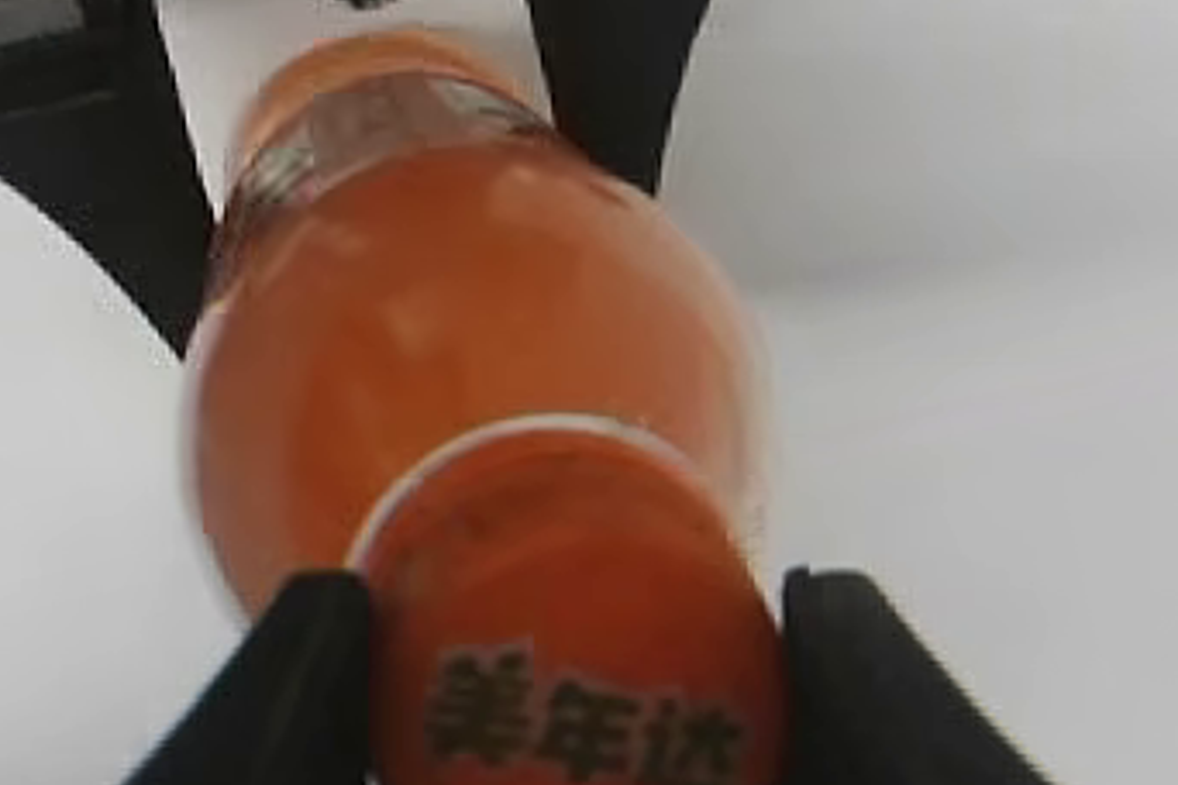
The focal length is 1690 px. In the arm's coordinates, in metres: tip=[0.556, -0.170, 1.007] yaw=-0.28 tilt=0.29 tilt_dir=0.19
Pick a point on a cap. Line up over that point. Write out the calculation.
Cap: at (566, 717)
Going straight down, the gripper lands at: (580, 716)
Error right in the image ≈ -0.005 m
Error up in the image ≈ 0.007 m
Image right, in the arm's axes = (cos(yaw), sin(yaw)) = (cos(-0.28), sin(-0.28)) = (0.961, -0.276)
Image up, in the arm's axes = (-sin(yaw), cos(yaw)) = (0.276, 0.961)
Move = error right * image right + error up * image up = -0.005 * (0.961, -0.276) + 0.007 * (0.276, 0.961) = (-0.003, 0.008) m
New position = tip + move = (0.556, -0.170) + (-0.003, 0.008) = (0.553, -0.162) m
Distance to move = sqrt((-0.003)^2 + 0.008^2) = 0.009 m
Lined up before moving (within 0.02 m)? 0.009 < 0.02, so yes
